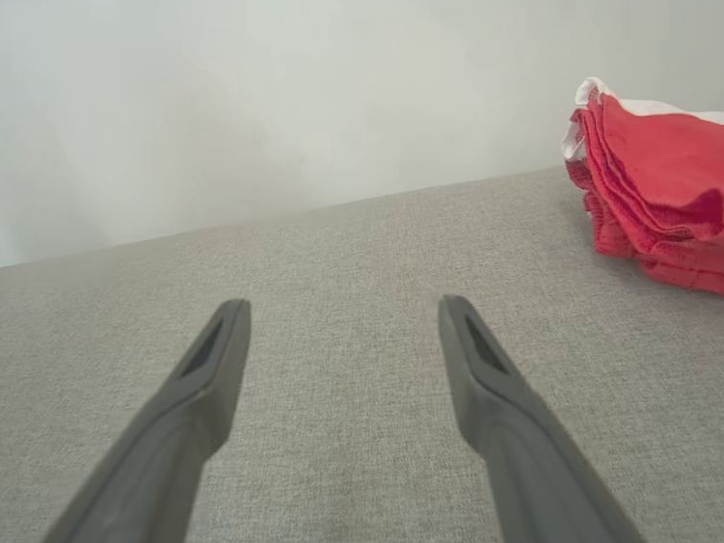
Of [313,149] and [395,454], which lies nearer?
[395,454]

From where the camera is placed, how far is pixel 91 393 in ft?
0.815

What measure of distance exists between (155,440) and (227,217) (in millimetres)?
565

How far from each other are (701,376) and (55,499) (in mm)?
279

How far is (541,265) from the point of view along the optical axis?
0.271 metres

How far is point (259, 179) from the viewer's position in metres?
0.585

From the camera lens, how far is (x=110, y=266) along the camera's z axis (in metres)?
0.396

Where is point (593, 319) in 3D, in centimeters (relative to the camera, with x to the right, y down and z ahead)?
(11.3, 2.3, 22.6)

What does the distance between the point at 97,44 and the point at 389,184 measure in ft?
1.165

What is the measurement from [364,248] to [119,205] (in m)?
0.422

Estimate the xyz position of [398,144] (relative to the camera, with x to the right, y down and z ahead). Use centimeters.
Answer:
(4.4, -14.8, 55.7)

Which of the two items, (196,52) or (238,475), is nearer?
(238,475)

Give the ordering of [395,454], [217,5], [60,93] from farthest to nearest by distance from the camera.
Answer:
[60,93]
[217,5]
[395,454]

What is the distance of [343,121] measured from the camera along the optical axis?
548 millimetres

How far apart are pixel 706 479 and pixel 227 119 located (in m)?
0.540

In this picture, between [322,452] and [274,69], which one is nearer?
[322,452]

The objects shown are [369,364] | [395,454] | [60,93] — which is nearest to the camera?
[395,454]

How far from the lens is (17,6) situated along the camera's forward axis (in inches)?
19.81

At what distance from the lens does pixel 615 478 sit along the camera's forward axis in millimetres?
161

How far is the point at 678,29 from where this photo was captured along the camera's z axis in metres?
0.486

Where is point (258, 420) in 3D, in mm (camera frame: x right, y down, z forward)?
(-47, 68, 211)

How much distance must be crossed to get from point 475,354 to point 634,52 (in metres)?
0.544

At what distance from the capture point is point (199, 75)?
0.530m
